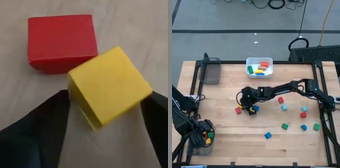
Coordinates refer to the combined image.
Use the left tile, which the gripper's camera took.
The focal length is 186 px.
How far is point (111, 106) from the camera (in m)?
0.079
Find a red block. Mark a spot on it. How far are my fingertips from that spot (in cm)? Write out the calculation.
Where the fingertips would meet: pixel (102, 98), depth ≈ 10.9 cm
Red block: pixel (62, 43), depth ≈ 10.1 cm
Forward = object depth - fingertip depth = 10.1 - 10.9 = -0.8 cm
Right of the fingertips ≈ -2.2 cm
Down from the fingertips ≈ -3.1 cm
Total distance = √(forward² + right² + down²) = √((-0.8)² + (-2.2)² + (-3.1)²) = 3.9 cm
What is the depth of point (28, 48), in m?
0.099
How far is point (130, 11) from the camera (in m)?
0.140
